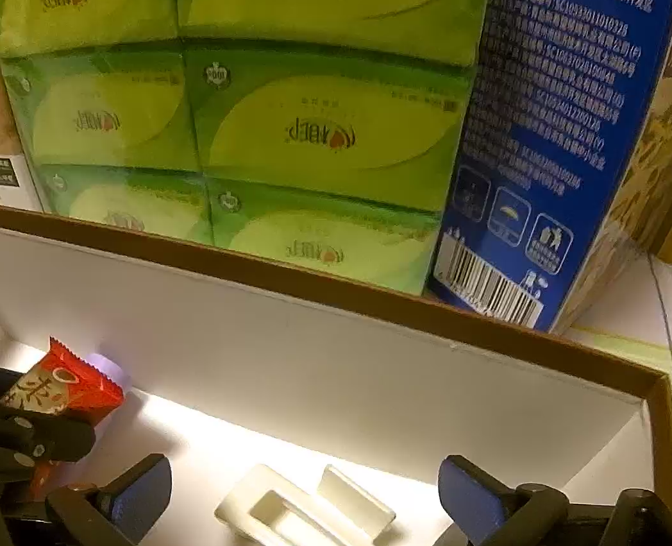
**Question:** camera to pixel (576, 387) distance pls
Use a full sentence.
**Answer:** Measured from the camera, pixel (576, 387) is 13.9 centimeters away.

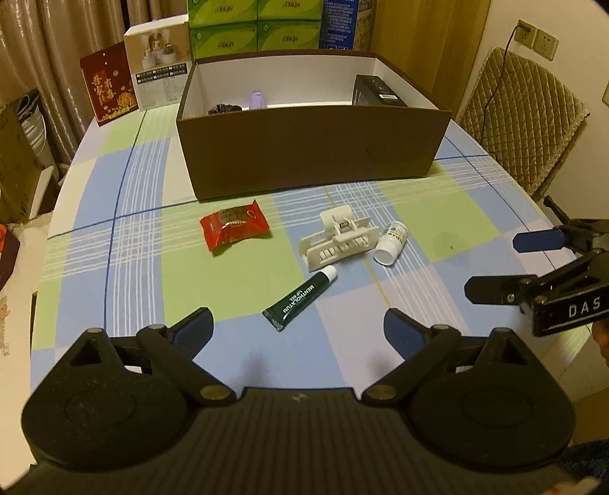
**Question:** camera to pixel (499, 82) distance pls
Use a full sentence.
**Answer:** Measured from the camera, pixel (499, 82) is 66.2 centimeters away.

